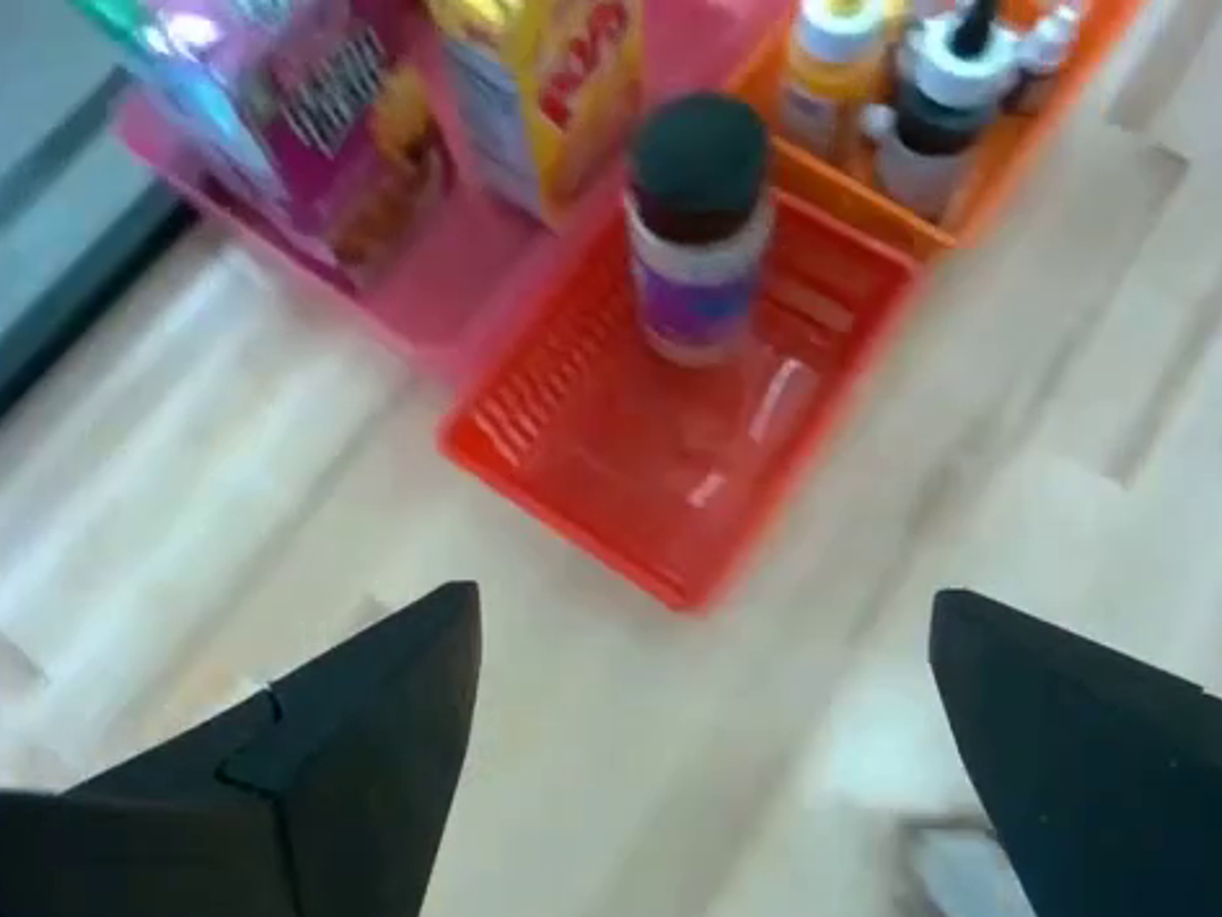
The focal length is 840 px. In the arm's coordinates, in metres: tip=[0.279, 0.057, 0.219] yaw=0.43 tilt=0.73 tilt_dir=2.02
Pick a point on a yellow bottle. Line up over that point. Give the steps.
Yellow bottle: at (834, 63)
Going straight down, the gripper lands at: (671, 746)
Offset right in the image ≈ 0.061 m
Offset up in the image ≈ 0.223 m
Image right, in the arm's axes = (cos(yaw), sin(yaw)) = (cos(0.43), sin(0.43)) = (0.909, 0.417)
Image up, in the arm's axes = (-sin(yaw), cos(yaw)) = (-0.417, 0.909)
Move = offset right × image right + offset up × image up = 0.061 × (0.909, 0.417) + 0.223 × (-0.417, 0.909) = (-0.038, 0.228) m
Goal = tip + move = (0.279, 0.057) + (-0.038, 0.228) = (0.241, 0.285) m
Length of the move = √((-0.038)² + 0.228²) = 0.231 m
Lined up before moving (within 0.02 m)? 0.231 ≥ 0.02, so no
